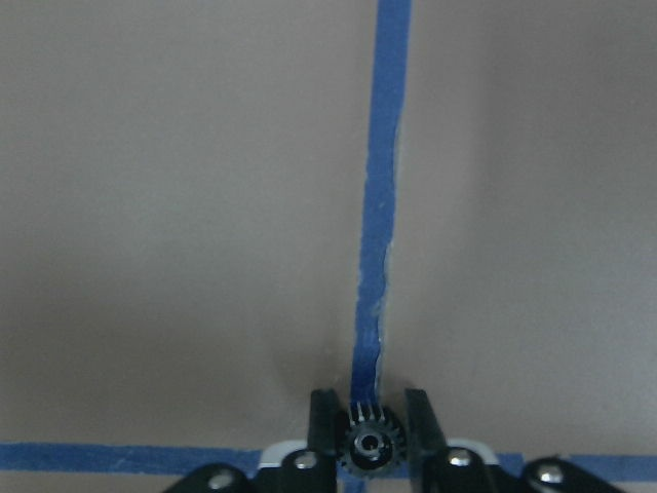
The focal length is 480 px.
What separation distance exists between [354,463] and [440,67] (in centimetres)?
11.4

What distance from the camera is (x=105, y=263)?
0.148 metres

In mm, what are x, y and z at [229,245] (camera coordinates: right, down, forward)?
(-32, -1, 149)

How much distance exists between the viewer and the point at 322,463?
0.110 meters

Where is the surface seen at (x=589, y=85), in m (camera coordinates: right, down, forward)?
(0.080, -0.051, 0.147)

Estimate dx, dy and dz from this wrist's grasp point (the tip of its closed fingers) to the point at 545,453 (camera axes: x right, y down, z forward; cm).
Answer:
(6.1, 1.3, 0.3)

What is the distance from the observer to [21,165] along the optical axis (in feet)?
0.469

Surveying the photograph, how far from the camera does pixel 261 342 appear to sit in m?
0.153

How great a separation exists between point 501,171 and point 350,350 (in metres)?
0.074

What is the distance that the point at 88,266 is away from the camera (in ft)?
0.484

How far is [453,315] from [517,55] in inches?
3.27

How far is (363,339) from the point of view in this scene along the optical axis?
154 mm

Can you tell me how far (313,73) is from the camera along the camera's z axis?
143 millimetres

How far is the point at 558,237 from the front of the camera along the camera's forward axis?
0.153 metres

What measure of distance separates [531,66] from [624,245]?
0.065 metres

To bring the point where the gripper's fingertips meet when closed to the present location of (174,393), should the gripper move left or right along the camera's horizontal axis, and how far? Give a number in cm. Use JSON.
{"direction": "left", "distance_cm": 6.3}

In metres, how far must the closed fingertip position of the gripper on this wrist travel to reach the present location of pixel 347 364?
0.022

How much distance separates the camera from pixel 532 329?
0.157 meters

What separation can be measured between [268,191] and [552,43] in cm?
9.8

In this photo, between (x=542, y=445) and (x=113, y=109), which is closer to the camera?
(x=113, y=109)

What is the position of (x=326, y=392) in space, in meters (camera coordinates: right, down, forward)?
(-0.001, 0.047, 0.155)

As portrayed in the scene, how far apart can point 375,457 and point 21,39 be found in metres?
0.155
